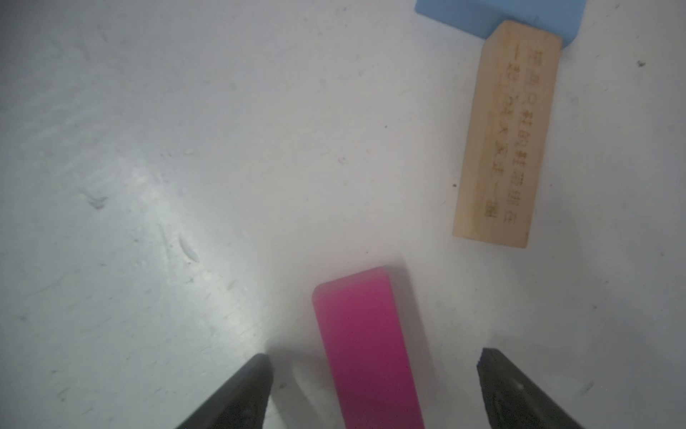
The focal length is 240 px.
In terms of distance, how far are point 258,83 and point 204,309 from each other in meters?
0.083

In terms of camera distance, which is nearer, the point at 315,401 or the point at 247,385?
the point at 247,385

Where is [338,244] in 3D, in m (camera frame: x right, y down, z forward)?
(-0.003, 0.010, 0.096)

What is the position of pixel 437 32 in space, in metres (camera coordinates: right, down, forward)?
(0.037, -0.070, 0.098)

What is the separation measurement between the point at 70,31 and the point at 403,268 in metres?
0.144

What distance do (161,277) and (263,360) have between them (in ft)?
0.157

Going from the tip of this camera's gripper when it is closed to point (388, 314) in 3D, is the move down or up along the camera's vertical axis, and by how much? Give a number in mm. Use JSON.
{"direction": "up", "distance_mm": 19}

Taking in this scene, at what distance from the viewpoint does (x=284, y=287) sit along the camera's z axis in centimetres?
9.5

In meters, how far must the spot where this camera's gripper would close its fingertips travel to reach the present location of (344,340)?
0.014

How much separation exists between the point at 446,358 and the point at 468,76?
11.0cm

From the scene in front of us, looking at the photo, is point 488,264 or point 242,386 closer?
point 242,386

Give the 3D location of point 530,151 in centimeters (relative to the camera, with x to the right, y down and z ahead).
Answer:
(6.7, -2.3, 8.8)

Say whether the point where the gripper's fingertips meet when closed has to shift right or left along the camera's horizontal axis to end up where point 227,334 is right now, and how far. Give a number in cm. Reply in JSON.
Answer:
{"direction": "left", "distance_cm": 5.1}

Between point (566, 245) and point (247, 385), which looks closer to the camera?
point (247, 385)

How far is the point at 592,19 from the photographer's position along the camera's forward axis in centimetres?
10.5

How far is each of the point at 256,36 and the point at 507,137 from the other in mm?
99

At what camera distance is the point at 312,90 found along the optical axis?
93 mm

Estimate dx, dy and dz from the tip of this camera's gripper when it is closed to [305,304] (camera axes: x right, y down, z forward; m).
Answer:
(-0.021, -0.019, 0.001)

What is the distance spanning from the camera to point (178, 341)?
0.092 m

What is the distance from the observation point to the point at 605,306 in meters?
0.107

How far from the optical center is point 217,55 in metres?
0.089

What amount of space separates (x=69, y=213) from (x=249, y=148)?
6.6 centimetres

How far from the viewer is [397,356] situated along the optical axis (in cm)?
8.8

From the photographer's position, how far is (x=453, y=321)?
4.03 inches

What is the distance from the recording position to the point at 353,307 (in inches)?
3.36
